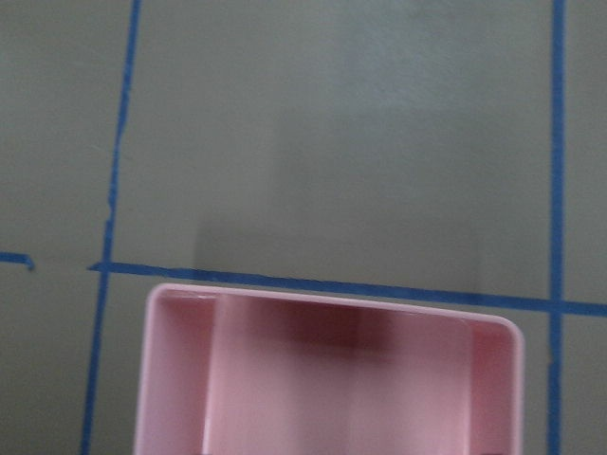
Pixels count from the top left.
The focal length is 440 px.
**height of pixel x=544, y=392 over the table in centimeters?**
0.0 centimetres

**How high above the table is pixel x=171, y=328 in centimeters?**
7.5 centimetres

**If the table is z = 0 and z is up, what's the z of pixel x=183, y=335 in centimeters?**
5.5 centimetres

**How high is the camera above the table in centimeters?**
39.1 centimetres

